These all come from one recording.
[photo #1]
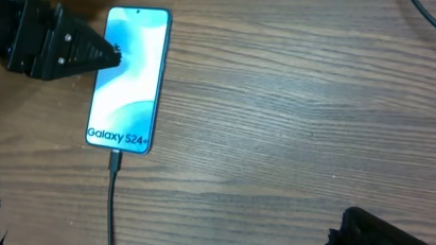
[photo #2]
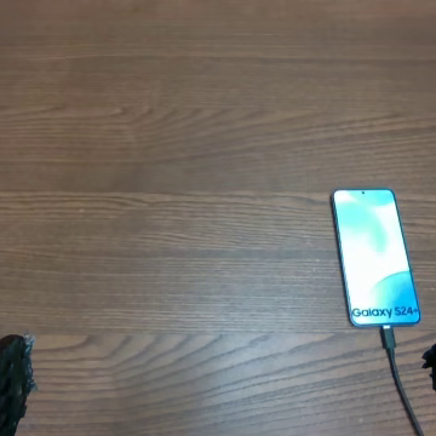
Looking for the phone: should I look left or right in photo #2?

Right.

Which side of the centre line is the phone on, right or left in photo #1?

Left.

